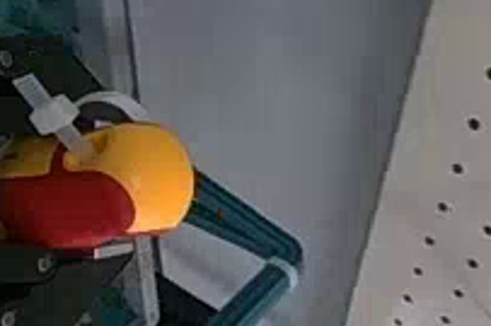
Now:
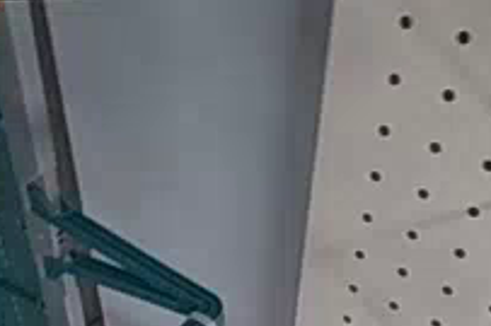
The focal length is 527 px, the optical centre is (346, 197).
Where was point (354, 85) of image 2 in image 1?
[465, 19]
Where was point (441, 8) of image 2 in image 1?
out of view
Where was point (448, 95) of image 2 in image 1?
out of view
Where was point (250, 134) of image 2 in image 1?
[330, 65]
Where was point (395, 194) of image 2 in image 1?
out of view
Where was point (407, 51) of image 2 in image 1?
out of view
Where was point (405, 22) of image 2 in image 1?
out of view
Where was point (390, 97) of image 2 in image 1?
out of view
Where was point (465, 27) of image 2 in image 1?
out of view
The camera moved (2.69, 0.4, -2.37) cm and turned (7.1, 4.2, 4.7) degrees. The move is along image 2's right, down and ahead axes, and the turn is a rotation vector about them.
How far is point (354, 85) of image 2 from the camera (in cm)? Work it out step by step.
Same point in image 1: (465, 19)
Lens distortion: small
Corrected for the turn = (465, 19) rotated by (-7.1, -4.2, -4.7) degrees = (410, 84)
Disparity in x = 410 - 354 = 56 px
Pixels from centre = 410 - 346 = 64 px
Depth = (focal length · move right - pixels from centre · move ahead) / disparity = (527 · 2.69 - 64 · (-2.37)) / 56 = (1417.63 - (-151.68)) / 56 = 1569.31 / 56 = 28.0 cm
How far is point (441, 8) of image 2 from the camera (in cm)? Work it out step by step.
Same point in image 1: out of view, so can't triangulate
Estimated depth ≈ 24.1 cm
